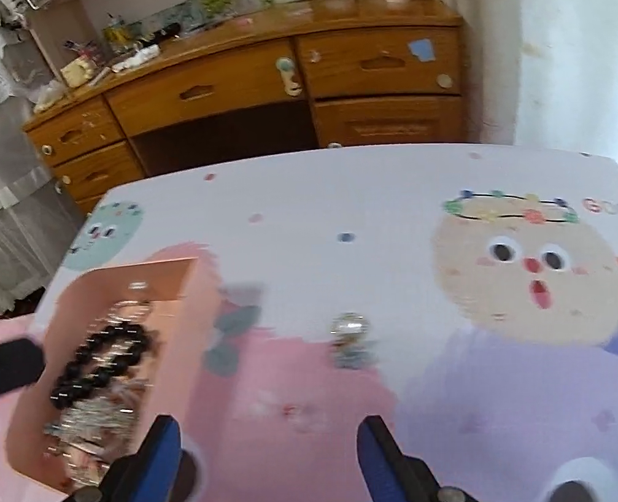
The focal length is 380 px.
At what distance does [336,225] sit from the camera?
0.324 m

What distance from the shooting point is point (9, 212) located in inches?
37.98

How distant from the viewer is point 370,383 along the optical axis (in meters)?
0.219

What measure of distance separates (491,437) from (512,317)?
0.087 meters

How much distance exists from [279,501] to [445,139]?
82.9 centimetres

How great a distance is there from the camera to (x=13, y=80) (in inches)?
33.85

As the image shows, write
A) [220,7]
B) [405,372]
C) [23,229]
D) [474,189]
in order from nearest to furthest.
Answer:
1. [405,372]
2. [474,189]
3. [23,229]
4. [220,7]

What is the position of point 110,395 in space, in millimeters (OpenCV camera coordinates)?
(-131, 92, 210)

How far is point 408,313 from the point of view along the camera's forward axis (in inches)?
9.80

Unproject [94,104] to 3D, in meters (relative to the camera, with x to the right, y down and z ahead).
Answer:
(-0.542, -0.416, 0.826)

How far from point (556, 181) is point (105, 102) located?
3.169 feet

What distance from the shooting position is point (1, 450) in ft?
0.720

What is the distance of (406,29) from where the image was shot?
0.645m

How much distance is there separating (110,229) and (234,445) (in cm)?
31.6

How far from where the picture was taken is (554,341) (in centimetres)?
21.1

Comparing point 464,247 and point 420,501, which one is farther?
point 464,247

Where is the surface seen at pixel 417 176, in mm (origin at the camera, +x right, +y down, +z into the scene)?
(106, -75, 354)

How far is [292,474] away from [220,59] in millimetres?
803

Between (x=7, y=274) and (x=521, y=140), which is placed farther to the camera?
(x=7, y=274)

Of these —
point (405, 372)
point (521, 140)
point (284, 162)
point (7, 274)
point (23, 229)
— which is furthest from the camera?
point (7, 274)

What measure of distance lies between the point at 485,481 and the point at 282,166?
0.351m

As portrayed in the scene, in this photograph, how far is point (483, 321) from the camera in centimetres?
23.3
